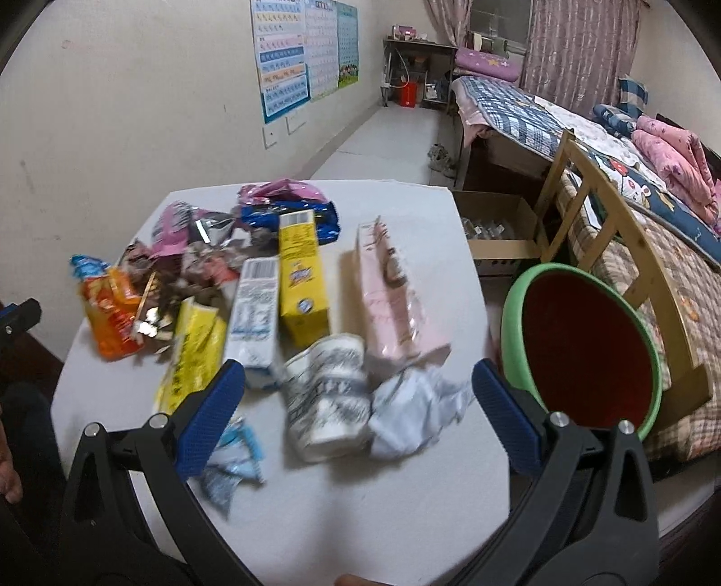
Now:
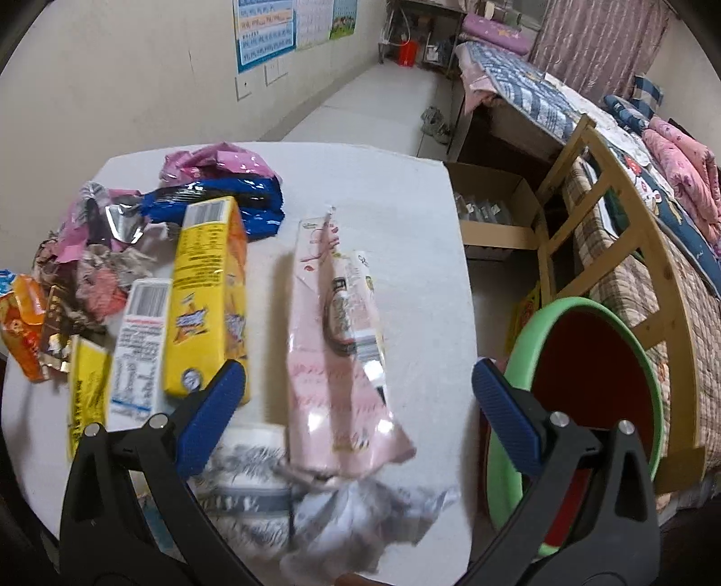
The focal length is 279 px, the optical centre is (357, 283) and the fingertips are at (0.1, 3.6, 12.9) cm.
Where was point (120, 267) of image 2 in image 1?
[225, 255]
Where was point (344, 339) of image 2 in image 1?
[398, 278]
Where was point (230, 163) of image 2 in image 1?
[300, 191]
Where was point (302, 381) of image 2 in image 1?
[374, 307]
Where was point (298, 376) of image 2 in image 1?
[371, 305]
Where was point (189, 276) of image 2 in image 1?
[294, 251]
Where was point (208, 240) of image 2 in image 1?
[304, 232]
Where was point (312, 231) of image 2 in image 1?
[368, 229]
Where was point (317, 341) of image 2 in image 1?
[381, 285]
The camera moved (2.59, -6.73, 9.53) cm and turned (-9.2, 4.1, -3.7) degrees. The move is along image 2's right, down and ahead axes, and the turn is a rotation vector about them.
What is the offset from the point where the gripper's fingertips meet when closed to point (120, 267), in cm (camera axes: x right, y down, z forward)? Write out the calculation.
In image 1: (225, 255)
Lens distortion: too large to triangulate
Estimated depth ~ 14.8 cm
Right of the camera ~ -17.4 cm
Down from the camera ~ -1.2 cm
From the fingertips = (right, down, depth) - fingertips = (-17.4, -1.2, 14.8) - (0.1, 3.6, 12.9) = (-17.5, -4.8, 1.9) cm
If I closed now, would that point be between the fingertips? no
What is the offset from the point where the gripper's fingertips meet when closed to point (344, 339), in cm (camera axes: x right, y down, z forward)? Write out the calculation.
In image 1: (398, 278)
Lens distortion: small
With the camera's turn undone = (398, 278) rotated by (9.2, -4.1, 3.7) degrees = (380, 235)
Disparity in y = 235 - 339 = -104 px
Pixels from centre = 235 - 283 = -48 px
Depth = (focal length * move down - pixels from centre * move ahead) / disparity = (279 * (-6.73) - (-48) * 9.53) / (-104) = (-1877.67 - (-457.44)) / (-104) = -1420.23 / (-104) = 13.7 cm
Right of the camera = (x - centre x) * depth / focal length = (344 - 357) * 13.7 / 279 = -0.6 cm
Down from the camera = (y - centre y) * depth / focal length = (339 - 283) * 13.7 / 279 = 2.7 cm
From the fingertips = (right, down, depth) - fingertips = (-0.6, 2.7, 13.7) - (0.1, 3.6, 12.9) = (-0.7, -0.9, 0.8) cm
If I closed now, would that point be between the fingertips? maybe
